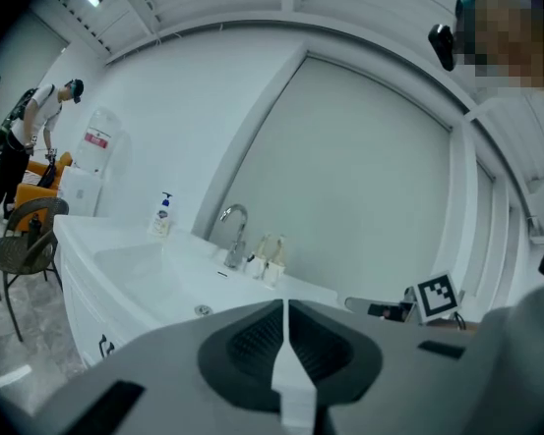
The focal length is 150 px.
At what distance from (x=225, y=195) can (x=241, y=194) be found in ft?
0.312

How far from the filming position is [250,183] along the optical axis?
85.5 cm

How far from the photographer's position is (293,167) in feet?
2.768

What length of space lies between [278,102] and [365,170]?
75.2cm

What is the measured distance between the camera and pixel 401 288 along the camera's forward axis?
0.697 m

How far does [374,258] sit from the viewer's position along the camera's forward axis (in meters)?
0.742

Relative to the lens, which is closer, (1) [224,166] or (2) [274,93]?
(1) [224,166]

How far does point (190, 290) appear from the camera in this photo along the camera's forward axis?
51.9cm

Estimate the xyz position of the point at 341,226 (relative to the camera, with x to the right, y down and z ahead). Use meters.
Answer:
(0.395, 0.048, 0.782)

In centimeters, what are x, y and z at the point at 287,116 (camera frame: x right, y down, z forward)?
(9.2, -68.0, 88.9)

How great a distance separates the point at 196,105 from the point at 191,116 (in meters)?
0.090

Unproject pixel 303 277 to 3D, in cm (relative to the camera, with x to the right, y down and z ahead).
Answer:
(17.2, 33.5, 77.0)

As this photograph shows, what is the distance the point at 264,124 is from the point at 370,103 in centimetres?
85.6

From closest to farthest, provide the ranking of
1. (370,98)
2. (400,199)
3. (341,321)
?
(341,321)
(400,199)
(370,98)

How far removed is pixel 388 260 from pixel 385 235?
0.540ft

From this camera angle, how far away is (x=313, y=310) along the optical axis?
3.10 inches

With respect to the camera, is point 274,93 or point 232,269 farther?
point 274,93

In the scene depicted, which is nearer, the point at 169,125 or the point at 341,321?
the point at 341,321

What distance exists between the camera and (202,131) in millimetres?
748

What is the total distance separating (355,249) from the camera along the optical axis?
759mm

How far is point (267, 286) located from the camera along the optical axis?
1.835ft

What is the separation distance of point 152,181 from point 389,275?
5.051 ft

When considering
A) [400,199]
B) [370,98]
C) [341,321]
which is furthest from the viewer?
[370,98]
